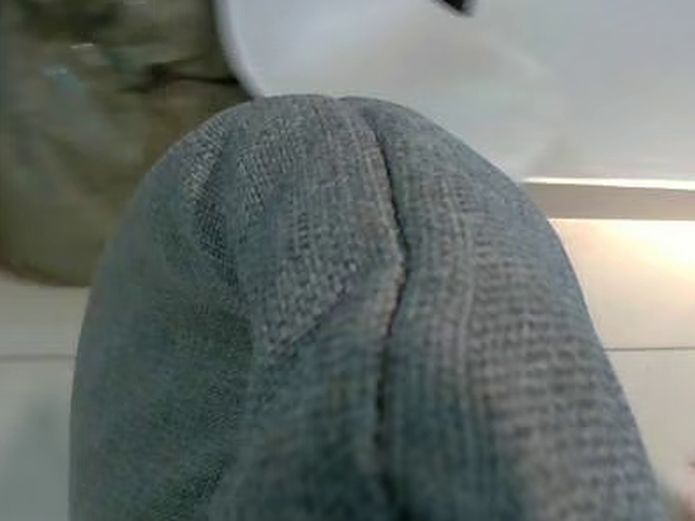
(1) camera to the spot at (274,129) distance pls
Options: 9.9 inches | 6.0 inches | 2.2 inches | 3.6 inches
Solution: 3.6 inches
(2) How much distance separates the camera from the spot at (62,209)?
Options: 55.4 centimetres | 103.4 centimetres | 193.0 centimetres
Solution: 103.4 centimetres
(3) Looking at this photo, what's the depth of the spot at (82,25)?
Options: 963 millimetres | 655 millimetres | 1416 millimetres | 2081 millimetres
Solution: 963 millimetres
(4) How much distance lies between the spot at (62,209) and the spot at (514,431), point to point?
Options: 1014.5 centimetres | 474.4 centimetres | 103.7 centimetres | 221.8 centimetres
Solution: 103.7 centimetres
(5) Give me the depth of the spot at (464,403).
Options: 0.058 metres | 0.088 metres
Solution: 0.088 metres
